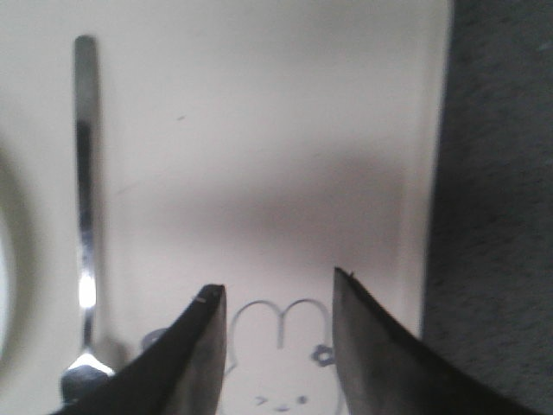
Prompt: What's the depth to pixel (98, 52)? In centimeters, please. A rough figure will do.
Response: Around 19 centimeters

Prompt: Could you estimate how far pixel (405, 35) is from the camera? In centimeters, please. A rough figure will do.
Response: Around 19 centimeters

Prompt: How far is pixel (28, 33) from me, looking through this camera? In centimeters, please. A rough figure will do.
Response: Around 19 centimeters

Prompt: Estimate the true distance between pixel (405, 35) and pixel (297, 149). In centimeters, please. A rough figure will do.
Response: Around 7 centimeters

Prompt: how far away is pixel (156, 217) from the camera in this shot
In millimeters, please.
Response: Around 198 millimeters

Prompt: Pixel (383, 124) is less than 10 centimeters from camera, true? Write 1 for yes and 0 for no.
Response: 0

